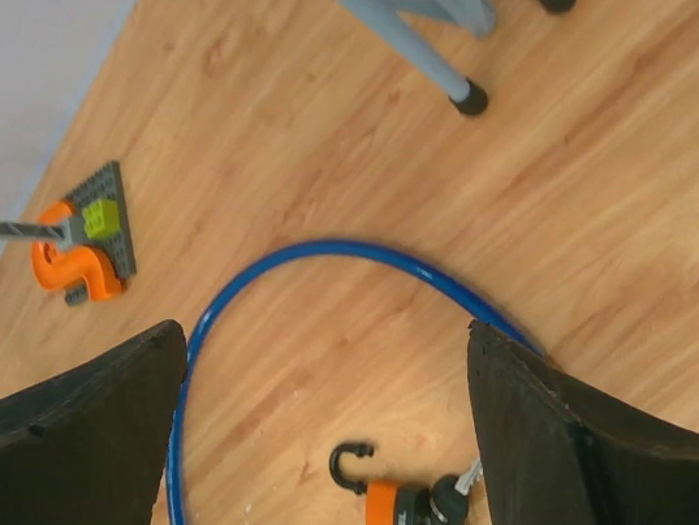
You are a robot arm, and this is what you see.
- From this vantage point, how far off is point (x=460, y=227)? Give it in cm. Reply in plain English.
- Point (x=460, y=227) sits 37.0 cm from the camera.
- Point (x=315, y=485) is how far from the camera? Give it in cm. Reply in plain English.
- In camera coordinates, point (x=315, y=485) has a depth of 43.1 cm.
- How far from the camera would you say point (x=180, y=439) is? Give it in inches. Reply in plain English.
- Point (x=180, y=439) has a depth from the camera of 20.7 in.
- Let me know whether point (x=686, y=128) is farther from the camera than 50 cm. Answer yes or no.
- No.
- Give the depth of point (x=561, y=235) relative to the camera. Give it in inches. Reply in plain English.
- The distance between the lens and point (x=561, y=235) is 13.1 in.
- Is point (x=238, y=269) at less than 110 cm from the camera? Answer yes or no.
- Yes.
